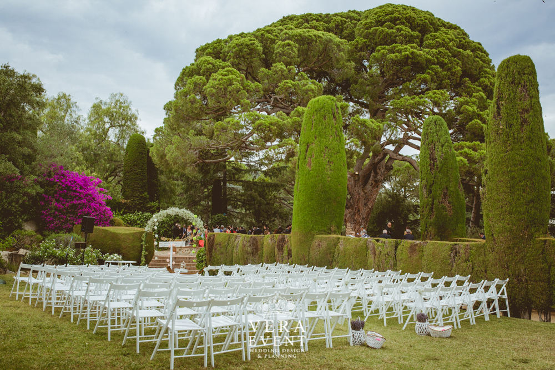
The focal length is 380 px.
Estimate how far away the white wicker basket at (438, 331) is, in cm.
491.8
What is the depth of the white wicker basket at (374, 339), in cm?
434.0
